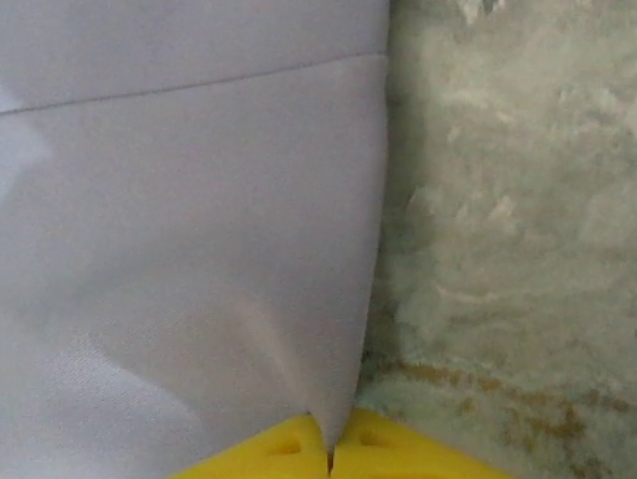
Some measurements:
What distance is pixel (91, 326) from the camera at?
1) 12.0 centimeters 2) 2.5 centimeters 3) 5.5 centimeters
1
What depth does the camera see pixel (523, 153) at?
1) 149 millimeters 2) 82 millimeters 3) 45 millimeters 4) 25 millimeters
2
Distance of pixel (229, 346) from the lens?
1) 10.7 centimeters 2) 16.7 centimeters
1
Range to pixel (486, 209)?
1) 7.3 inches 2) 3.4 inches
2
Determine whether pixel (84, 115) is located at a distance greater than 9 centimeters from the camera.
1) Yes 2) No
1
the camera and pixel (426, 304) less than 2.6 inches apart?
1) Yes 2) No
2
